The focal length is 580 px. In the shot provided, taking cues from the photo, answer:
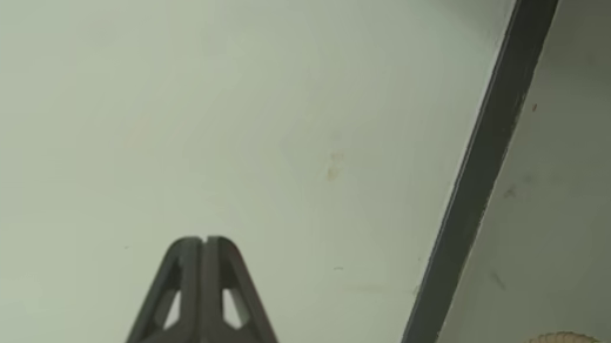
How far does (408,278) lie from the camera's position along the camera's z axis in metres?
0.776

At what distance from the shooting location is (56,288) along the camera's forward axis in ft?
2.010

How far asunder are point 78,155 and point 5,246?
0.430ft

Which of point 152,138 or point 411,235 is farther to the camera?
point 411,235

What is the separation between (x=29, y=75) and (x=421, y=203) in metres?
0.477

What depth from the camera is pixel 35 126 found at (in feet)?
1.804

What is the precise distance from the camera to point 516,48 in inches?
27.48

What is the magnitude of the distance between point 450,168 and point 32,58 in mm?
493

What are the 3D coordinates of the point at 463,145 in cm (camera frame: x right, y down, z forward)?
(18.9, -3.0, 72.8)

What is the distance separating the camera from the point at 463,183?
744 mm

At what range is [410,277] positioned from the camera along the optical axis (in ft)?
2.546

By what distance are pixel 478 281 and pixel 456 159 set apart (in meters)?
0.167

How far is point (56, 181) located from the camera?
22.61 inches

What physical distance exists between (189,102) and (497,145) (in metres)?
0.380

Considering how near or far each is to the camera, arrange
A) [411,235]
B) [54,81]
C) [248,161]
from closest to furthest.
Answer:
[54,81]
[248,161]
[411,235]

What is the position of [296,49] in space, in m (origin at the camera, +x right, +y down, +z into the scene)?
(-0.010, -0.125, 0.616)

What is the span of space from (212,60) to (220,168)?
117 mm

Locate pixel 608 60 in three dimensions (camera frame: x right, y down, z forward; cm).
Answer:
(30.2, -10.9, 62.8)

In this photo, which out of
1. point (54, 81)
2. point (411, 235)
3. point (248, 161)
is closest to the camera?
point (54, 81)

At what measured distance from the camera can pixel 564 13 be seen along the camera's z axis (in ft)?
2.251

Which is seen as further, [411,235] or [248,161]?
[411,235]

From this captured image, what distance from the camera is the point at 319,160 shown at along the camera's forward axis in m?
0.670
